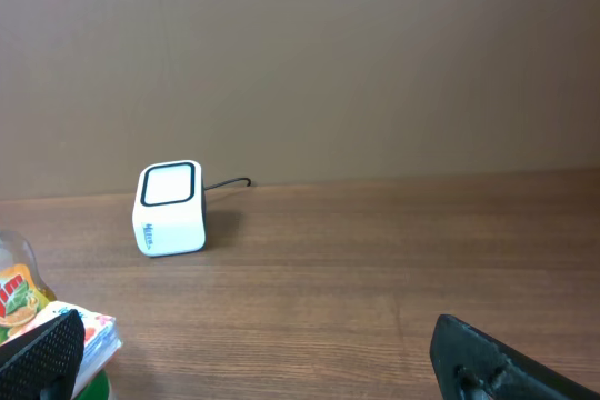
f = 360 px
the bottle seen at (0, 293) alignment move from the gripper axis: left: 20.0cm, then down: 11.1cm
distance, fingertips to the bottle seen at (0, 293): 27.3cm
